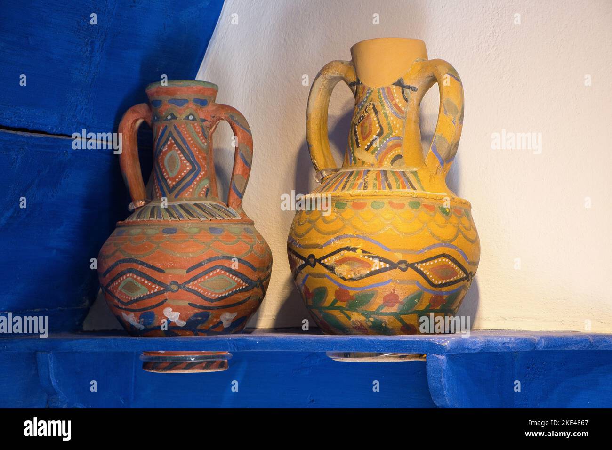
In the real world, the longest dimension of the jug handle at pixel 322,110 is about 0.13 meters.
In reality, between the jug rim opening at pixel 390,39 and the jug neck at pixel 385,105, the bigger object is the jug neck.
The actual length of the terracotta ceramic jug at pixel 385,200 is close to 0.31 meters.
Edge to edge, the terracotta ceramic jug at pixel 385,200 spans 0.17 meters.
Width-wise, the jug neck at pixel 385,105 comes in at 0.07 meters.
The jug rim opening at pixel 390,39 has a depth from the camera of 1.36 meters.
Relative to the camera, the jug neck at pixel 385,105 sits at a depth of 1.35 meters.
